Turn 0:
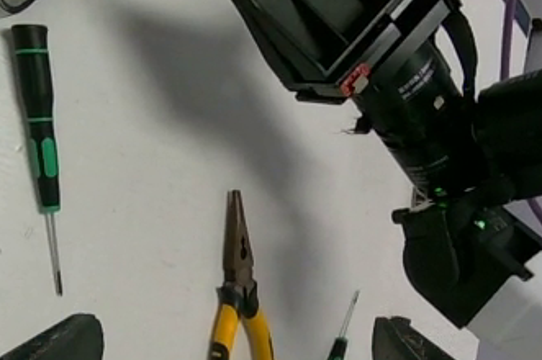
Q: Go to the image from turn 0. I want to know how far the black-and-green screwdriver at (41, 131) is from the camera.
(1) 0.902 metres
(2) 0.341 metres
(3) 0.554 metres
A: (2)
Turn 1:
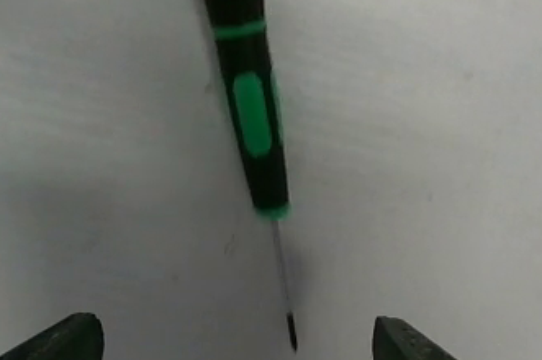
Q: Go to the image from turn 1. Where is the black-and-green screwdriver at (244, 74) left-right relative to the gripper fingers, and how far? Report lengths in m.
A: Right by 0.002 metres
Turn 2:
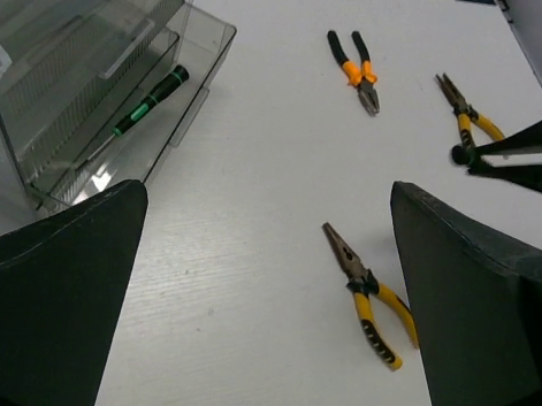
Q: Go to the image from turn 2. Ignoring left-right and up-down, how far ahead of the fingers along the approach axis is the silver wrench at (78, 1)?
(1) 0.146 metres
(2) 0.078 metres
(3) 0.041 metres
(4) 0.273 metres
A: (4)
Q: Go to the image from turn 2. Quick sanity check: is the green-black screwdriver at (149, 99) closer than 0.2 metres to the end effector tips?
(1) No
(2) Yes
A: (1)
